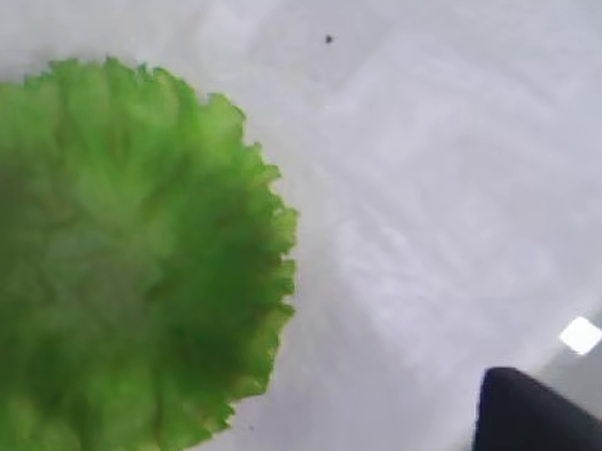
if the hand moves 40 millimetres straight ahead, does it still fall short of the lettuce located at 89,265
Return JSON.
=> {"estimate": true}
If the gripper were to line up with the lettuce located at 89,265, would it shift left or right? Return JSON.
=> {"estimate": "left"}
